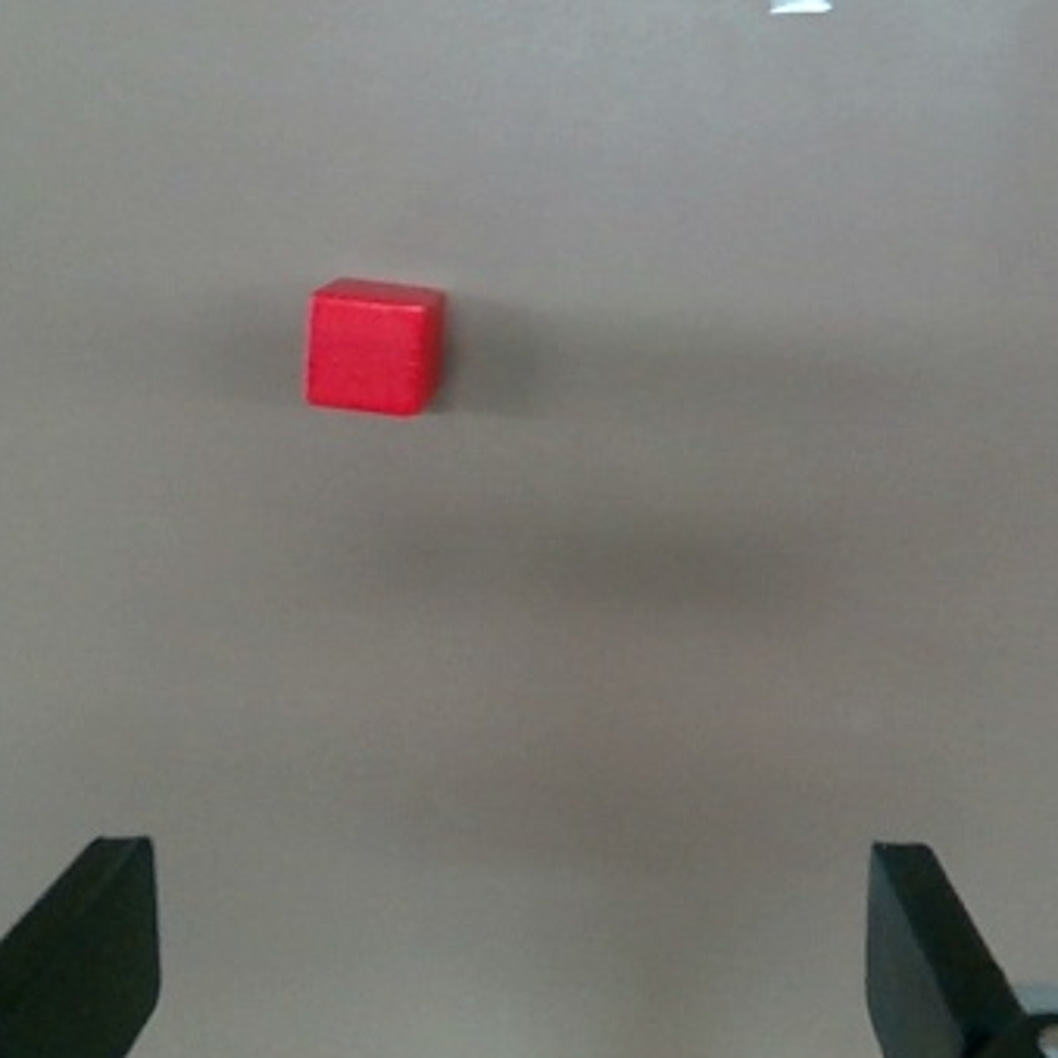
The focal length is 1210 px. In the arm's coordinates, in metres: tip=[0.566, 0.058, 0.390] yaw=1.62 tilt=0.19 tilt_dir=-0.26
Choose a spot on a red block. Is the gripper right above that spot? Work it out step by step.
Red block: at (372, 335)
Where the gripper would land: (618, 320)
Error right in the picture ≈ -0.099 m
Error up in the picture ≈ 0.005 m
Picture right, in the arm's axes = (cos(yaw), sin(yaw)) = (cos(1.62), sin(1.62)) = (-0.049, 0.999)
Picture up, in the arm's axes = (-sin(yaw), cos(yaw)) = (-0.999, -0.049)
Move = error right · picture right + error up · picture up = -0.099 · (-0.049, 0.999) + 0.005 · (-0.999, -0.049) = (0.000, -0.099) m
Goal = tip + move = (0.566, 0.058) + (0.000, -0.099) = (0.566, -0.041) m
Length of the move = √(0.000² + (-0.099)²) = 0.099 m
Lined up (within 0.02 m)? 0.099 ≥ 0.02, so no
